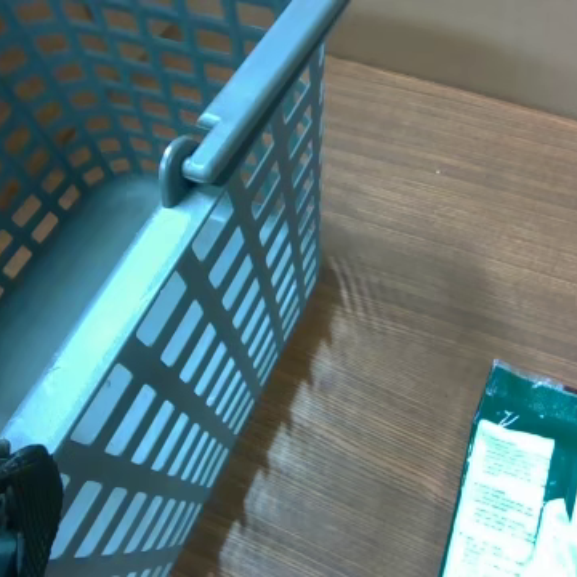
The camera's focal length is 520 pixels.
| closest to end effector among the green packet and the basket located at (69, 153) | The green packet |
